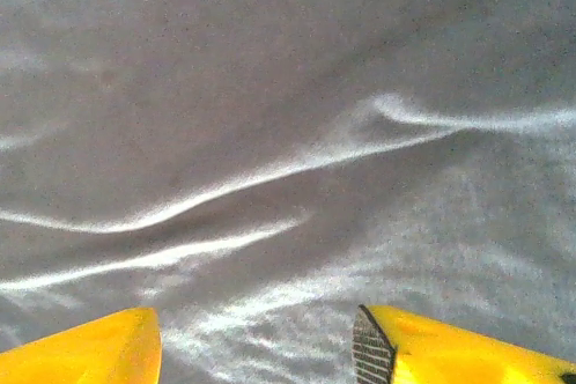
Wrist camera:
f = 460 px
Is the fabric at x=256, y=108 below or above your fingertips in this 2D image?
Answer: above
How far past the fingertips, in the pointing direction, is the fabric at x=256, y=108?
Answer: 3.5 in
